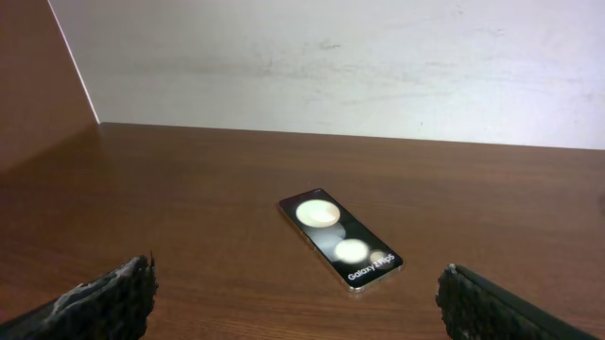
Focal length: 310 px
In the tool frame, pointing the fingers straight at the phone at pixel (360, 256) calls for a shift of 0.063 metres right and 0.160 metres down.
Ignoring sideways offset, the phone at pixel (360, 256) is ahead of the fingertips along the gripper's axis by 0.190 metres.
